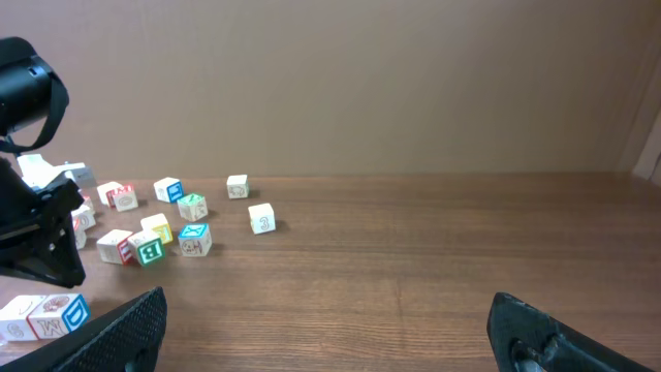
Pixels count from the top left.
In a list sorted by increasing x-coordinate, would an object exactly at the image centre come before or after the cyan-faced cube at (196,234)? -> after
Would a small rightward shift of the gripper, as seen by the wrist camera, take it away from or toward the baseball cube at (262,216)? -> away from
